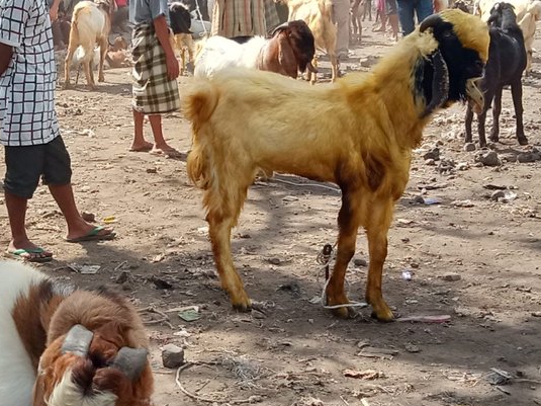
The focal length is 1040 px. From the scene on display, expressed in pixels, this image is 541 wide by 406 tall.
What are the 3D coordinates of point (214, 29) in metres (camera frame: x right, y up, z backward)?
(-0.53, 1.64, -9.85)

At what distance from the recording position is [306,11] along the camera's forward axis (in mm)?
13301

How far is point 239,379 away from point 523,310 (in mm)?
1864

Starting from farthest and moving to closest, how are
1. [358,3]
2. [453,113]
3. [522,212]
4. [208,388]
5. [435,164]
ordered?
[358,3] > [453,113] > [435,164] > [522,212] > [208,388]

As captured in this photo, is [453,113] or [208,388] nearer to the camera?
[208,388]

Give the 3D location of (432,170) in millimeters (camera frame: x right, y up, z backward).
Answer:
(1381, 285, -9328)

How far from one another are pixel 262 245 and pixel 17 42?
6.99ft

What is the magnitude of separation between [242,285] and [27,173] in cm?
148

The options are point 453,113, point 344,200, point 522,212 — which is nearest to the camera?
point 344,200

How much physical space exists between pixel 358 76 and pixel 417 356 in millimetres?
1533

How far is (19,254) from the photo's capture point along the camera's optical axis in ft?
20.7

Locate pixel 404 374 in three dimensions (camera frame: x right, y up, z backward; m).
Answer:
(0.60, -0.78, -4.91)

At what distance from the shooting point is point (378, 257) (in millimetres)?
5581

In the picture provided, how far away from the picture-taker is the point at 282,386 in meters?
4.70

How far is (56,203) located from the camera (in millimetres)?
7418

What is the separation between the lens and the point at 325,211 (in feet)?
25.9

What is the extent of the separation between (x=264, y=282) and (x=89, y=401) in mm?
4002

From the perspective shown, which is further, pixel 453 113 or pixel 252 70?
pixel 453 113

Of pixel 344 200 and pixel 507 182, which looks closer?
pixel 344 200

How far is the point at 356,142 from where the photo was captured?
5444mm

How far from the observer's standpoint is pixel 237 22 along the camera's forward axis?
9797 mm

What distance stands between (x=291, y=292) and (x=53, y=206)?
98.5 inches

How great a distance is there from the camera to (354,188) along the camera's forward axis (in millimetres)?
5477
